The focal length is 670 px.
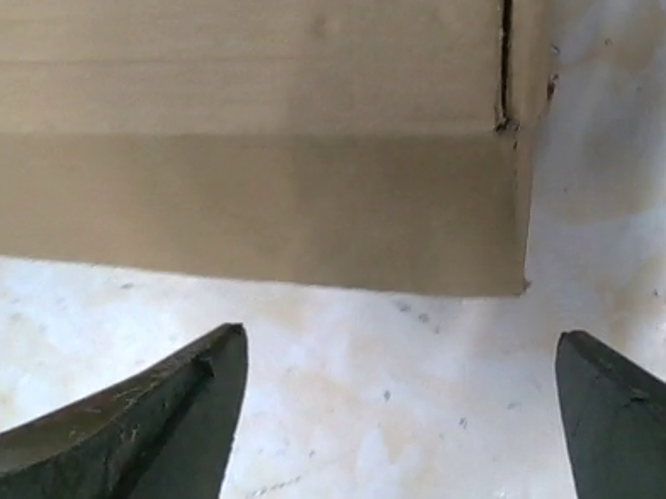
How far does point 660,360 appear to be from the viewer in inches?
6.83

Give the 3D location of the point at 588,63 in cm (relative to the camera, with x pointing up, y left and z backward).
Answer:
(4.6, -6.3, -15.8)

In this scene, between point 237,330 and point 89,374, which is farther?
point 89,374

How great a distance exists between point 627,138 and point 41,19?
0.435ft

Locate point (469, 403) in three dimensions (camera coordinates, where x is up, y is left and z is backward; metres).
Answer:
(-0.047, -0.042, -0.197)

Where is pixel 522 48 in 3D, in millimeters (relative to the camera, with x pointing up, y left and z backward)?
(33, -31, -107)

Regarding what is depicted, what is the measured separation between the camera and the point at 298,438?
0.22m

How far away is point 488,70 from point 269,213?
60mm

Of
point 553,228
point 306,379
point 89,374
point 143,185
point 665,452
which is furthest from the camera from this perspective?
point 89,374

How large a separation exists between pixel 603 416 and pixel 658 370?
76 millimetres

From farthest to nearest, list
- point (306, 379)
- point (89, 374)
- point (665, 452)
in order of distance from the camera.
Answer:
point (89, 374), point (306, 379), point (665, 452)

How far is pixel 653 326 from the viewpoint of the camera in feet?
0.56

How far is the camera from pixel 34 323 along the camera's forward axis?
9.73 inches

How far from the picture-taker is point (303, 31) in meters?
0.12

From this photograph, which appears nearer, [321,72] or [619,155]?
[321,72]

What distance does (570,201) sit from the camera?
17.0cm

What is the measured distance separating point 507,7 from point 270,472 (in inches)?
7.05

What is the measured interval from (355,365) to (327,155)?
0.10 metres

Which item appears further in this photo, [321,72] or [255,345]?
[255,345]

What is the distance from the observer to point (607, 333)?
0.18m

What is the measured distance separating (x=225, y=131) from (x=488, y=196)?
0.166 ft

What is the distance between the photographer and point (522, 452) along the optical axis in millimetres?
197

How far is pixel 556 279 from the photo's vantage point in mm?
177
